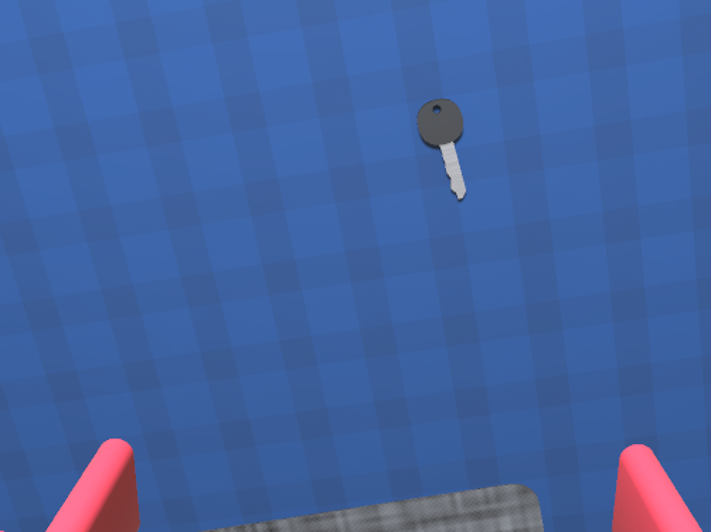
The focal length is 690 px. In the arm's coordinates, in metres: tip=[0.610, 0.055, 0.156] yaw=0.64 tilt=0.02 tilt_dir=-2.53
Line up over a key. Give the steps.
Key: at (444, 136)
Spot straight below the gripper: (385, 211)
Gap right in the image: about 0.025 m
Gap up in the image: about 0.036 m
Image right, in the arm's axes = (cos(yaw), sin(yaw)) = (cos(0.64), sin(0.64)) = (0.802, 0.597)
Image up, in the arm's axes = (-sin(yaw), cos(yaw)) = (-0.597, 0.802)
Move = gap right * image right + gap up * image up = 0.025 * (0.802, 0.597) + 0.036 * (-0.597, 0.802) = (-0.001, 0.044) m
Target = tip + move = (0.610, 0.055) + (-0.001, 0.044) = (0.609, 0.099) m
Length of the move = sqrt((-0.001)^2 + 0.044^2) = 0.044 m
Lined up already (within 0.02 m)? 0.044 >= 0.02, so no
